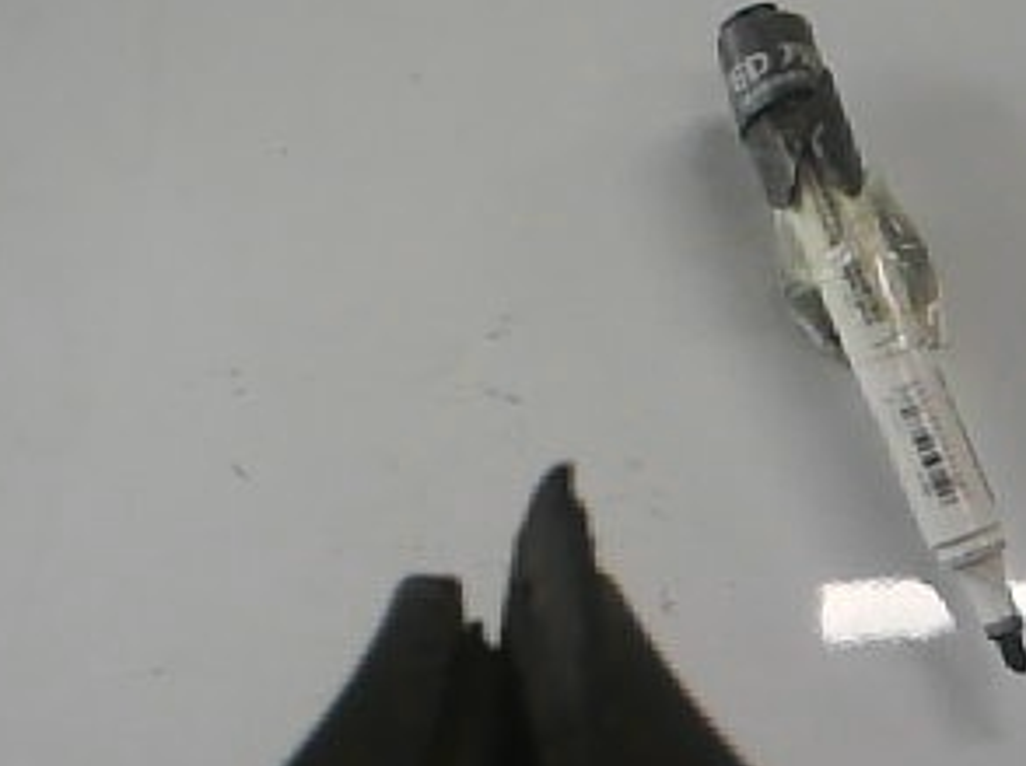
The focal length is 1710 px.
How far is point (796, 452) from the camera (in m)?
0.347
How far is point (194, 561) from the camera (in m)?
0.355
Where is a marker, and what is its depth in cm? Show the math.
Pixel: (849, 250)
Opposite edges: (726, 25), (1004, 555)
Size in the image = √((1004 - 726)² + (555 - 25)²) = 598 px
Real size ≈ 11.4 cm
Depth = focal length · real size / size in the image = 1710 · 11.4 / 598 = 32.6 cm
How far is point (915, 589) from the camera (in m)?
0.338
